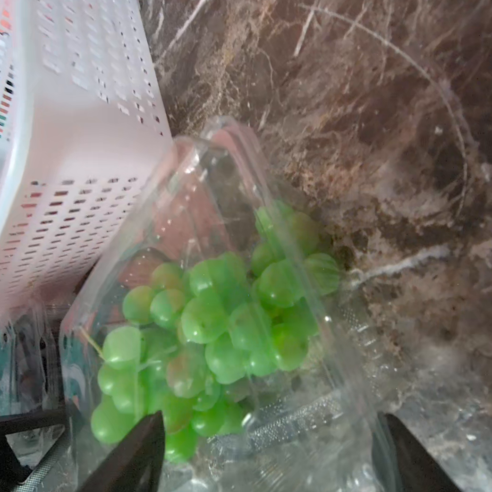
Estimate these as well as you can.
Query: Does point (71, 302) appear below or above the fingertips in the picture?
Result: Above
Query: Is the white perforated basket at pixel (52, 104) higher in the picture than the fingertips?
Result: Yes
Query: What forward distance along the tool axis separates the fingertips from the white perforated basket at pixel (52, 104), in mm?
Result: Approximately 94 mm
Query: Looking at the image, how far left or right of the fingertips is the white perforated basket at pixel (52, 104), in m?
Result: Left: 0.098 m
